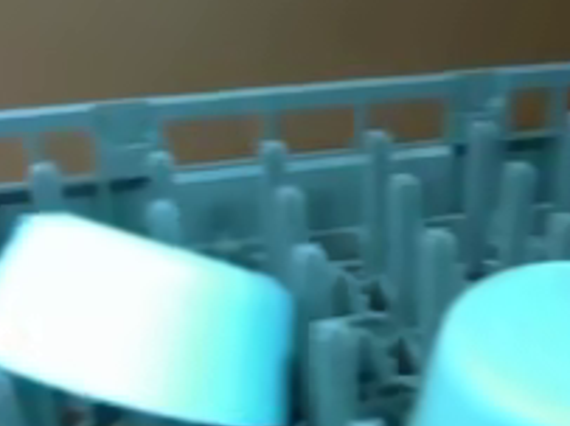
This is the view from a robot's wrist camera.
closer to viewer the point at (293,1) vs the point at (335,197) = point at (335,197)
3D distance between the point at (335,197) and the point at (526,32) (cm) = 25.2
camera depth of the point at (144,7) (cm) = 58.8
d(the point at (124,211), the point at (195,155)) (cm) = 5.0
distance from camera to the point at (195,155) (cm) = 50.6
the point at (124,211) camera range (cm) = 48.6
